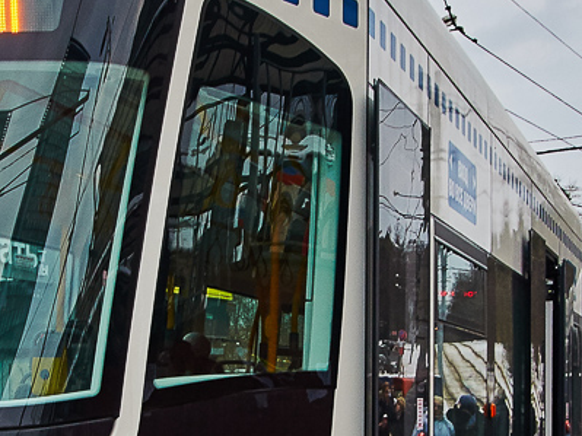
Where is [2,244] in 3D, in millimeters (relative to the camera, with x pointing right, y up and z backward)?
(-782, -71, -3484)

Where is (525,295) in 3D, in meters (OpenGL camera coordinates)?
(1.38, -0.46, -7.65)

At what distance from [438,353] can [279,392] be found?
138cm

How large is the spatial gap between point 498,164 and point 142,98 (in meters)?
3.65

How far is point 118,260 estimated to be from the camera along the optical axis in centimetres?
351

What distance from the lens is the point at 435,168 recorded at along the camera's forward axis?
17.5 ft

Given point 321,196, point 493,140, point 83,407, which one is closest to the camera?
point 83,407

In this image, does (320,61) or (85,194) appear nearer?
(85,194)

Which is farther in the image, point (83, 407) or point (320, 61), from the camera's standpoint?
point (320, 61)

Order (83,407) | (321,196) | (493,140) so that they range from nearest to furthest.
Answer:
1. (83,407)
2. (321,196)
3. (493,140)

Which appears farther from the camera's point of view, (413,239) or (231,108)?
(413,239)

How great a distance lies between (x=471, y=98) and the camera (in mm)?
6410

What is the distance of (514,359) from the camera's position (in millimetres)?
7190

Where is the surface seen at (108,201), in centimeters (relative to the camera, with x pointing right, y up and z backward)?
(-50, 4, -355)

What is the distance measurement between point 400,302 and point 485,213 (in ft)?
6.42

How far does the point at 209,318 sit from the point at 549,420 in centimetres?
519

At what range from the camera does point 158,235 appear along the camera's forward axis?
3.59 metres

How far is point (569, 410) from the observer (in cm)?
945

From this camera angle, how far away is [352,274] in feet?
13.8

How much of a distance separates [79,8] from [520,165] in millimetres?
4532

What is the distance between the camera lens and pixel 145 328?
351 cm

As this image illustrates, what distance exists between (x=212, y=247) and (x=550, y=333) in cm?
531

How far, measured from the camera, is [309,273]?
13.5 feet
